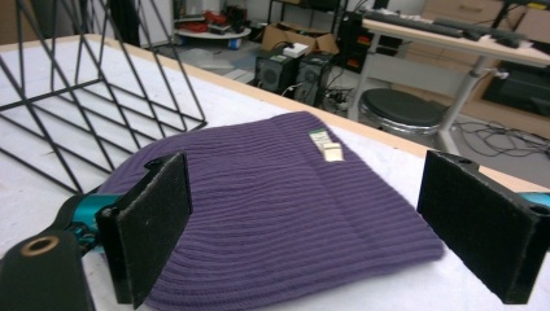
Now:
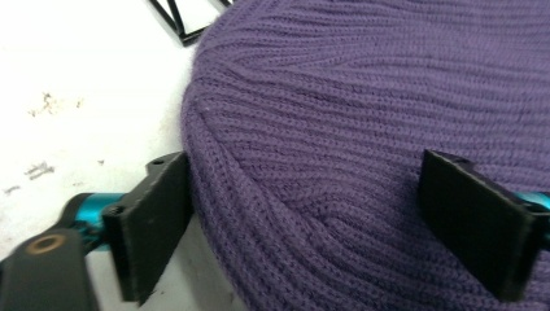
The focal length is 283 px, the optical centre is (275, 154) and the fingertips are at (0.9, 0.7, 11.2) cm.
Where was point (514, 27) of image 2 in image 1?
[259, 149]
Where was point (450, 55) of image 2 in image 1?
[228, 168]
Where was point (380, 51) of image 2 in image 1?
[195, 175]
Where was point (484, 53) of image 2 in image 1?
[244, 164]
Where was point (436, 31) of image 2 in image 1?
[222, 159]
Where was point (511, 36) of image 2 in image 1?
[258, 153]
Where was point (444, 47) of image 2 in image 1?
[225, 166]
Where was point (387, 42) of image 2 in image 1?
[198, 170]
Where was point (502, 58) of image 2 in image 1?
[253, 162]
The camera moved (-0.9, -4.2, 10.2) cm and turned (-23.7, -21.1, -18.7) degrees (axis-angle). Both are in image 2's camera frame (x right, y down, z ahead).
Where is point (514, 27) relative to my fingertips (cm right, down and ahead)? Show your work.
In image 1: (259, 149)
Lens distortion: small
Corrected for the turn = (259, 149) rotated by (23.7, 21.1, 18.7) degrees = (394, 34)
Parallax in x = 394 - 514 = -120 px
Pixels from centre = 394 - 275 = 119 px
Depth = (focal length · move right - pixels from centre · move ahead) / parallax = (283 · (-0.9) - 119 · 10.2) / (-120) = (-254.7 - 1213.8) / (-120) = -1468.5 / (-120) = 12.2 cm
Right of the camera = (x - centre x) · depth / focal length = (514 - 275) · 12.2 / 283 = 10.3 cm
Down from the camera = (y - centre y) · depth / focal length = (27 - 154) · 12.2 / 283 = -5.5 cm
Offset = (right, down, depth) - fingertips = (10.3, -5.5, 12.2) - (0.9, 0.7, 11.2) = (9.4, -6.2, 1.0) cm
Would the fingertips close on that exact spot? no
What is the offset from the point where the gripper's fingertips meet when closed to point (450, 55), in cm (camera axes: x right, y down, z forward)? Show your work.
In image 1: (228, 168)
Lens distortion: small
Corrected for the turn = (228, 168) rotated by (23.7, 21.1, 18.7) degrees = (352, 47)
Parallax in x = 352 - 450 = -98 px
Pixels from centre = 352 - 275 = 77 px
Depth = (focal length · move right - pixels from centre · move ahead) / parallax = (283 · (-0.9) - 77 · 10.2) / (-98) = (-254.7 - 785.4) / (-98) = -1040.1 / (-98) = 10.6 cm
Right of the camera ≈ 6.7 cm
Down from the camera ≈ -3.8 cm
Offset = (right, down, depth) - fingertips = (6.7, -3.8, 10.6) - (0.9, 0.7, 11.2) = (5.8, -4.5, -0.6) cm
Would the fingertips close on that exact spot? no
